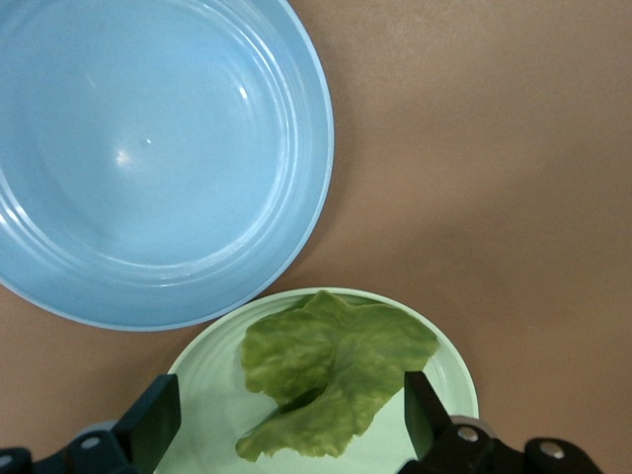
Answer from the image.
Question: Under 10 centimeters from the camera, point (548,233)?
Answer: no

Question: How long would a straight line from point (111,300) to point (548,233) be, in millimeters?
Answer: roughly 263 millimeters

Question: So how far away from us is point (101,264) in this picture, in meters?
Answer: roughly 0.213 meters

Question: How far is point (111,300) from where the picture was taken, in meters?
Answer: roughly 0.209 meters

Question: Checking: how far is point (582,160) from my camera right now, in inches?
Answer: roughly 9.1 inches

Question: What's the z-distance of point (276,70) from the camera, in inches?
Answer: roughly 7.7 inches

